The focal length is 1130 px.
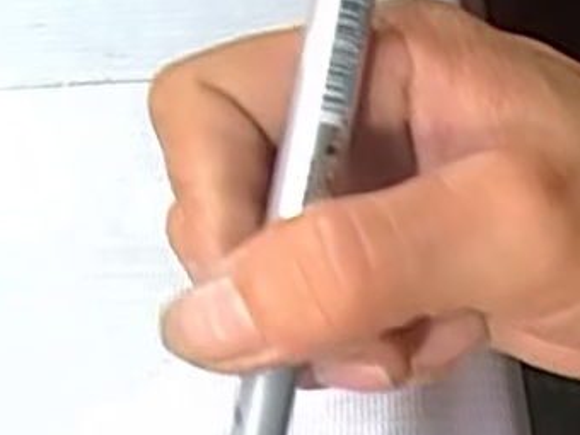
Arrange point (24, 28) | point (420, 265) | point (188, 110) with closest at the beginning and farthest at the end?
point (420, 265) → point (188, 110) → point (24, 28)

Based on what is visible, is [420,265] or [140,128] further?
[140,128]

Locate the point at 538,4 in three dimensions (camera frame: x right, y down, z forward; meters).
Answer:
(0.187, -0.161, 0.839)

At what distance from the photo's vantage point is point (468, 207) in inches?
6.27

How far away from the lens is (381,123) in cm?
18.4

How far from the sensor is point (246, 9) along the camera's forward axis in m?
0.305

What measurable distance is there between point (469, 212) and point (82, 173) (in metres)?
0.137

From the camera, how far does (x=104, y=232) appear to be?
0.263 metres

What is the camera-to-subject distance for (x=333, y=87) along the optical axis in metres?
0.173

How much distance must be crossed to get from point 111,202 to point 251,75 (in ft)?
0.312

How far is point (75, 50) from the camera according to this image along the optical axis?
0.299 m

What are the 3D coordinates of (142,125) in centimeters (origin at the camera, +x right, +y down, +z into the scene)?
(-3.6, -2.3, 27.8)

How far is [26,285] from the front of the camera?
0.852ft

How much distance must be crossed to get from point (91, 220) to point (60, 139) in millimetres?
28

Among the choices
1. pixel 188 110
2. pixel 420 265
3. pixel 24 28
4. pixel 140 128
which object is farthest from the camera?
pixel 24 28

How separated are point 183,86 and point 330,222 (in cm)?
3.9

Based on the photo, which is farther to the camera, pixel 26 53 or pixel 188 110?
pixel 26 53

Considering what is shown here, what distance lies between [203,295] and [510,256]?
4.5 cm

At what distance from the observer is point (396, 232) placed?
15.7cm

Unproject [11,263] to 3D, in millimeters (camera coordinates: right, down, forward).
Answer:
(-64, 10, 263)

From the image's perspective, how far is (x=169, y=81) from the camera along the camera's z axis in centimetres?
18.4

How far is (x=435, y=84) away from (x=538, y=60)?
18 millimetres
